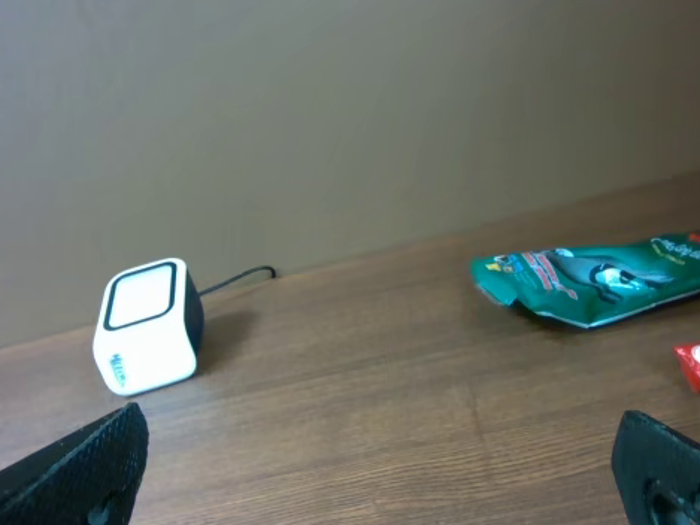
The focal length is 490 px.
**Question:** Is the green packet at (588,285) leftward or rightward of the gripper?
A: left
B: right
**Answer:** B

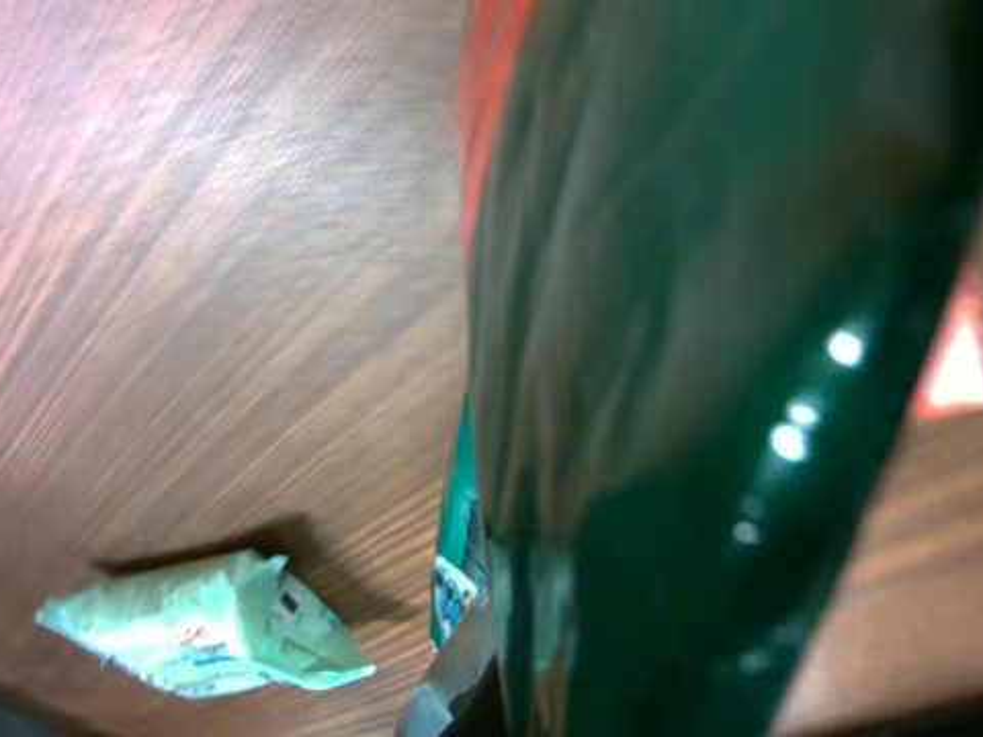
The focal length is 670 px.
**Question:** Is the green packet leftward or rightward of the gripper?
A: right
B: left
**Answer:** B

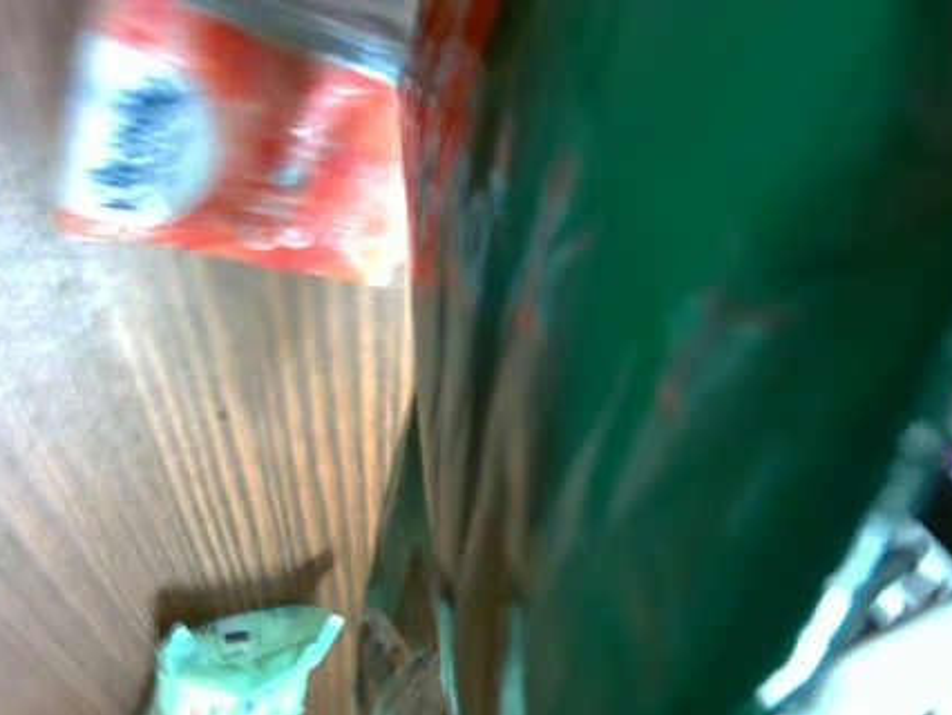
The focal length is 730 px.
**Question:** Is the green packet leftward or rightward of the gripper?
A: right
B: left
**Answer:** B

